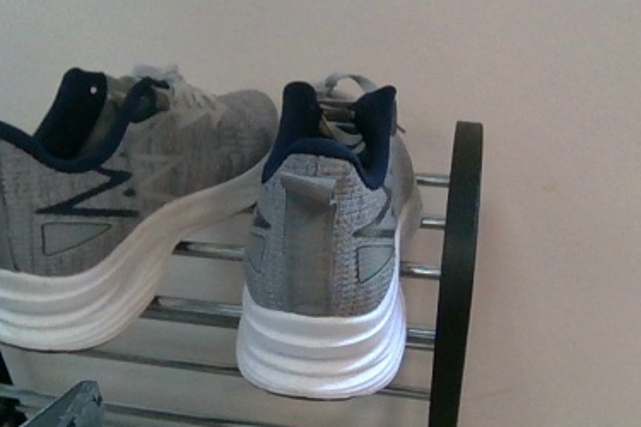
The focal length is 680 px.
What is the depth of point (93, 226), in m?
0.336
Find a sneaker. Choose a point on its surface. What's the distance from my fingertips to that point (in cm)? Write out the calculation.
Where the fingertips would meet: pixel (383, 405), depth ≈ 10.0 cm
Sneaker: pixel (134, 163), depth ≈ 34.5 cm
Forward = object depth - fingertip depth = 34.5 - 10.0 = 24.5 cm
Right of the fingertips ≈ -10.7 cm
Down from the fingertips ≈ -6.8 cm
Straight-line distance = √(forward² + right² + down²) = √(24.5² + (-10.7)² + (-6.8)²) = 27.6 cm
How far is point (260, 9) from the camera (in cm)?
51.6
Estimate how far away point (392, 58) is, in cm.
51.9
